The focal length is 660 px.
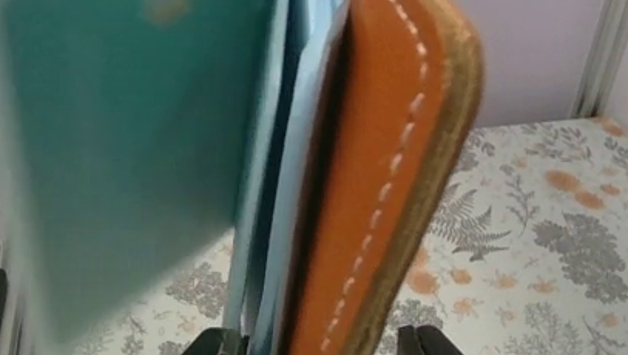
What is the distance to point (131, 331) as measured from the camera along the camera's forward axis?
1.878 ft

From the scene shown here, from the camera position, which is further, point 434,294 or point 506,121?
point 506,121

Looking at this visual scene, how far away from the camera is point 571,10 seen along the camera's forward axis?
832 mm

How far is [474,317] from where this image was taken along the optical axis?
605mm

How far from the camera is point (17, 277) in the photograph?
62.0 centimetres

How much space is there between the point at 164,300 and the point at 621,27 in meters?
0.660

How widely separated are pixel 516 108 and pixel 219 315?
528 millimetres

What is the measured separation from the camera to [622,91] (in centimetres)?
87.7

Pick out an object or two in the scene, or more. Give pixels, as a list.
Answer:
- teal card (122,74)

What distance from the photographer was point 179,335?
571mm

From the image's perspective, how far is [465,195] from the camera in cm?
74.5

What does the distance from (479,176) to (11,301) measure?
50.6 centimetres

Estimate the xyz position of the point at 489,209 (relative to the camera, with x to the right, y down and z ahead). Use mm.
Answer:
(193, 34, 731)

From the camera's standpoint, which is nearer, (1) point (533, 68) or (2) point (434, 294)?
(2) point (434, 294)

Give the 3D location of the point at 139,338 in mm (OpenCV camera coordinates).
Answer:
(-146, 134, 567)

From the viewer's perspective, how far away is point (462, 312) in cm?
60.9

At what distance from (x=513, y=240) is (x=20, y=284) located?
18.88 inches
